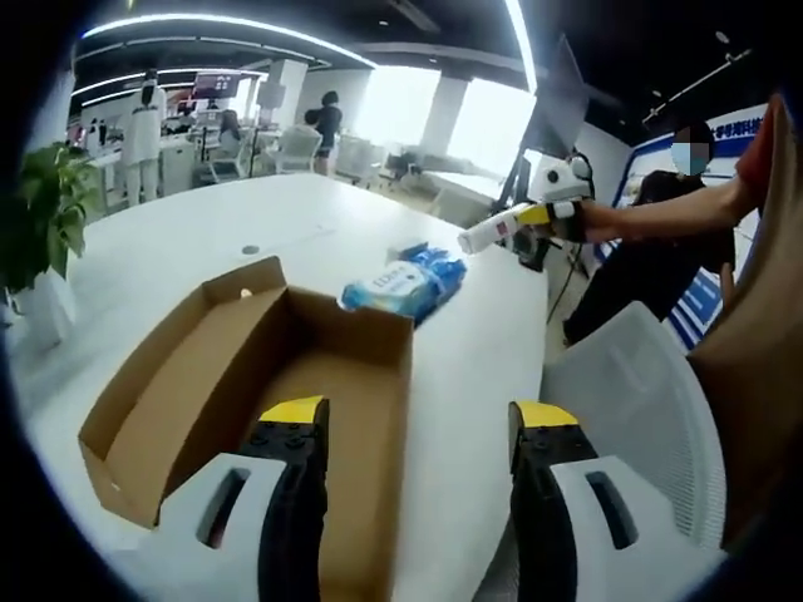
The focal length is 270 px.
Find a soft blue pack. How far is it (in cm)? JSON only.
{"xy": [417, 282], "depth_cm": 40.9}
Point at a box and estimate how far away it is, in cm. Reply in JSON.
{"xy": [249, 344], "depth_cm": 21.3}
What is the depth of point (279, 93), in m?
2.470
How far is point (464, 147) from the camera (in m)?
4.407
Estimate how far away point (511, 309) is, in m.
0.570
